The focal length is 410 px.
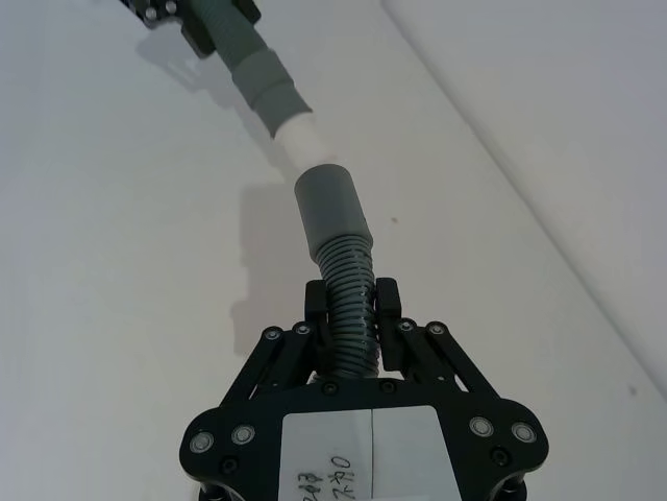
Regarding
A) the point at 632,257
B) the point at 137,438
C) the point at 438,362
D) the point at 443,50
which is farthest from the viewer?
the point at 443,50

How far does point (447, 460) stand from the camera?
0.305ft

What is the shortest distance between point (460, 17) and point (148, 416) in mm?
421

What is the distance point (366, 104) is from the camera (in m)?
0.355

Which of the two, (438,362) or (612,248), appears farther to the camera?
(612,248)

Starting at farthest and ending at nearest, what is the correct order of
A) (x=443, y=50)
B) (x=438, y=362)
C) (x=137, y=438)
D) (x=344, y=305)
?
(x=443, y=50) → (x=137, y=438) → (x=344, y=305) → (x=438, y=362)

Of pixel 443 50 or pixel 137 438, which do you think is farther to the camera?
pixel 443 50

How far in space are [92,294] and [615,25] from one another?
40.3 centimetres

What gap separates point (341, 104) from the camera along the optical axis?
1.139 ft

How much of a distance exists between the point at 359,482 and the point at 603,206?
352mm

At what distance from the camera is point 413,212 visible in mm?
329

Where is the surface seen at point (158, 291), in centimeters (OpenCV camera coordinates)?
(-10.8, 2.5, 25.0)

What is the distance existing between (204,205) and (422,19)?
304 millimetres

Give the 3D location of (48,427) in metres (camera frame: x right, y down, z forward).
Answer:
(-0.153, 0.094, 0.216)

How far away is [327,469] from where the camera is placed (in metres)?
0.092

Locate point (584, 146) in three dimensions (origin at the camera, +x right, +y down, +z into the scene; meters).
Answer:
(0.210, -0.088, 0.343)

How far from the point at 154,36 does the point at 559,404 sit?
424mm

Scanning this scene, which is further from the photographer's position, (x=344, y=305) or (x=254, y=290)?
(x=254, y=290)

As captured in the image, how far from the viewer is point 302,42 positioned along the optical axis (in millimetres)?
362

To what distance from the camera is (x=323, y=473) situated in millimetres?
91

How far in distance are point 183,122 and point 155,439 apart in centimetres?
21.4

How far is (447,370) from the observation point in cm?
12.6

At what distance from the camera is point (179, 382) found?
238 mm
